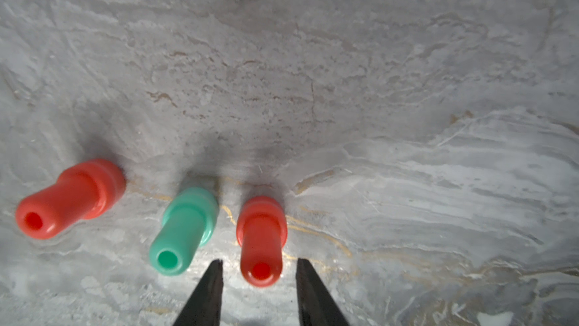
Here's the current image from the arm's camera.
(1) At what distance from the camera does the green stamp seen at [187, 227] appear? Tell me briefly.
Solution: The green stamp seen at [187, 227] sits 9.6 cm from the camera.
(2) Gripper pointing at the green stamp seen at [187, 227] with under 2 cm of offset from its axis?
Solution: no
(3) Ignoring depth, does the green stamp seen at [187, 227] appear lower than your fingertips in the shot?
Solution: No.
